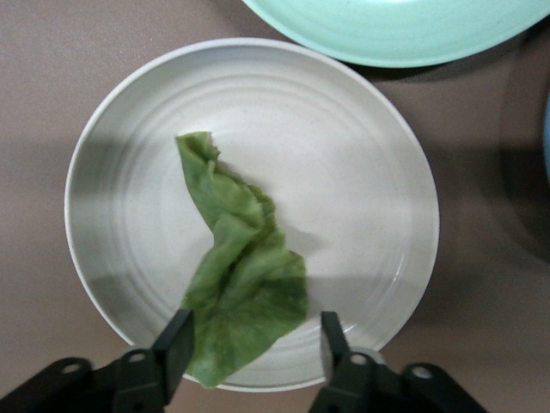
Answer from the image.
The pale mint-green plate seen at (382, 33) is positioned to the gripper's right.
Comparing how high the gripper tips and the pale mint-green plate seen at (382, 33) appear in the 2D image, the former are lower.
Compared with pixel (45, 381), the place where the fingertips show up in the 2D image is higher.
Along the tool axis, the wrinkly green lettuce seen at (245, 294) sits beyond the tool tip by 0.020 m.
